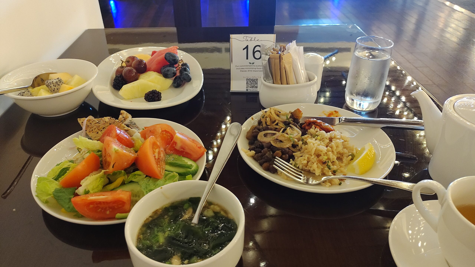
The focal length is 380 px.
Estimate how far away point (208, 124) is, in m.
0.564
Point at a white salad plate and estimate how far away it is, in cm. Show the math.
Location: (71, 150)
Edge pixels: (32, 190), (194, 133)
Size in the image = √((194 − 32)² + (190 − 133)²) = 172 px
True size ≈ 20.5 cm
Depth = focal length × true size ÷ size in the image = 380 × 20.5 ÷ 172 = 45.3 cm
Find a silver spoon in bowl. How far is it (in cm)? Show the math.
Location: (220, 163)
Edge pixels: (193, 222), (238, 122)
Size in the image = √((238 − 193)² + (222 − 122)²) = 110 px
True size ≈ 11.7 cm
Depth = focal length × true size ÷ size in the image = 380 × 11.7 ÷ 110 = 40.4 cm
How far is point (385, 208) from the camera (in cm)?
42.0
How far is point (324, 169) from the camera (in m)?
0.444
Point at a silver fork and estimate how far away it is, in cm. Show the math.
Location: (319, 178)
Edge pixels: (273, 166), (434, 191)
Size in the image = √((434 − 273)² + (191 − 166)²) = 163 px
True size ≈ 18.7 cm
Depth = focal length × true size ÷ size in the image = 380 × 18.7 ÷ 163 = 43.6 cm
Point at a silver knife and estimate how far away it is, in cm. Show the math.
Location: (370, 122)
Edge pixels: (301, 118), (422, 125)
Size in the image = √((422 − 301)² + (125 − 118)²) = 121 px
True size ≈ 16.4 cm
Depth = focal length × true size ÷ size in the image = 380 × 16.4 ÷ 121 = 51.5 cm
